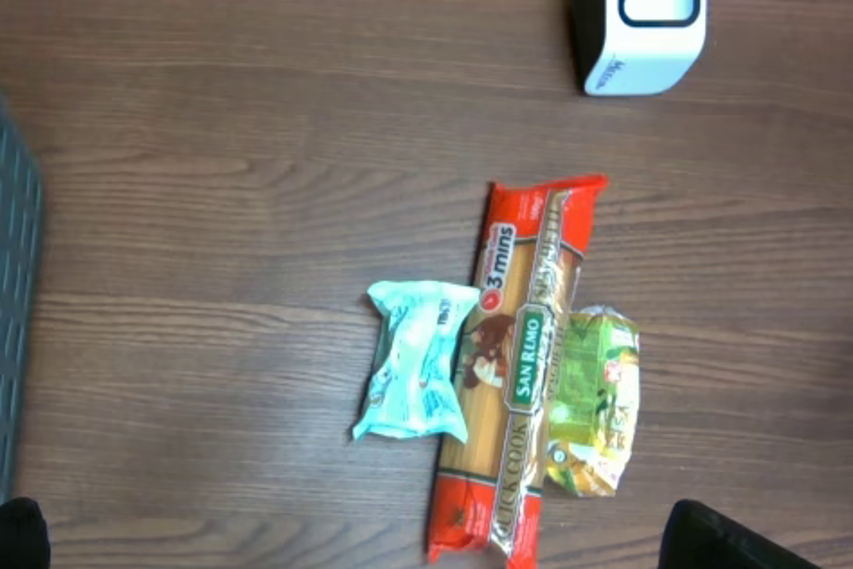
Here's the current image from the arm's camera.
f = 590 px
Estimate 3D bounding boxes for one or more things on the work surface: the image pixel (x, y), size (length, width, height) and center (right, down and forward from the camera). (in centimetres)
1. green yellow packet: [594, 407], [13.2, 6.1, 5.3], [11.9, 8.9, 45.3] cm

